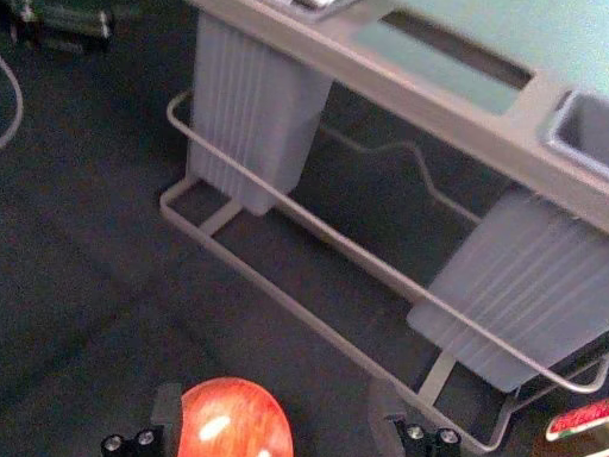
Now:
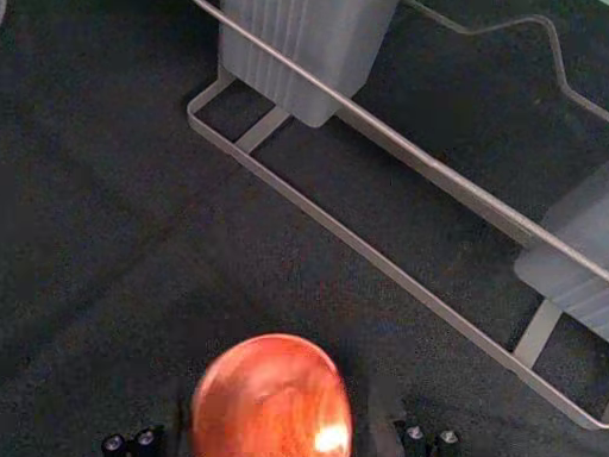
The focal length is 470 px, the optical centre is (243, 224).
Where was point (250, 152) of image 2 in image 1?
[211, 235]
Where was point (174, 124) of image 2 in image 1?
[149, 212]
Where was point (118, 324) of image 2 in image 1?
[98, 369]
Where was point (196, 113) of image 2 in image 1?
[167, 204]
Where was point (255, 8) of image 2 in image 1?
[215, 130]
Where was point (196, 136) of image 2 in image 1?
[167, 221]
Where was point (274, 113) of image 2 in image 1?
[229, 205]
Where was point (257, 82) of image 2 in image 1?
[216, 182]
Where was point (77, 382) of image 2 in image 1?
[61, 418]
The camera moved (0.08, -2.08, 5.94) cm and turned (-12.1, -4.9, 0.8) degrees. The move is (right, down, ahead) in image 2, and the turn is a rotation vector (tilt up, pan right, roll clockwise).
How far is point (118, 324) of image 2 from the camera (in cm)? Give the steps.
Same point in image 1: (98, 369)
Lens distortion: small
Corrected for the turn = (98, 369) rotated by (12.1, 4.9, -0.8) degrees = (147, 265)
Disparity in y = 265 - 324 = -59 px
Pixels from centre = 265 - 224 = 41 px
Depth = (focal length · move down - pixels from centre · move ahead) / disparity = (470 · (-2.08) - 41 · 5.94) / (-59) = (-977.6 - 243.54) / (-59) = -1221.14 / (-59) = 20.7 cm
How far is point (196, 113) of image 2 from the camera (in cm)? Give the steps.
Same point in image 1: (167, 204)
Lens distortion: small
Corrected for the turn = (167, 204) rotated by (12.1, 4.9, -0.8) degrees = (205, 104)
Disparity in x = 205 - 196 = 9 px, too small to triangulate
Depth by eye ≈ 26.4 cm
